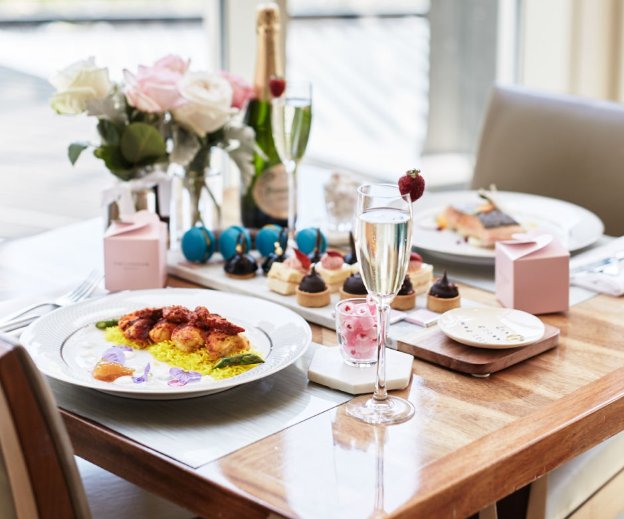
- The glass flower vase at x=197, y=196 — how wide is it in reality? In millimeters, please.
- 66 millimetres
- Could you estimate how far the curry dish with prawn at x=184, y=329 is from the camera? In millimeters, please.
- 1189 millimetres
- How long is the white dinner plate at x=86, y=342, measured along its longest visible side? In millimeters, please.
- 294 millimetres
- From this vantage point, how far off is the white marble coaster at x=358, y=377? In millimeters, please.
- 1160 millimetres
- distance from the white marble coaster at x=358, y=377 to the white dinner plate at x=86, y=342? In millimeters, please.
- 285 millimetres
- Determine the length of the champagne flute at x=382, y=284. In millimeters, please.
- 212 millimetres
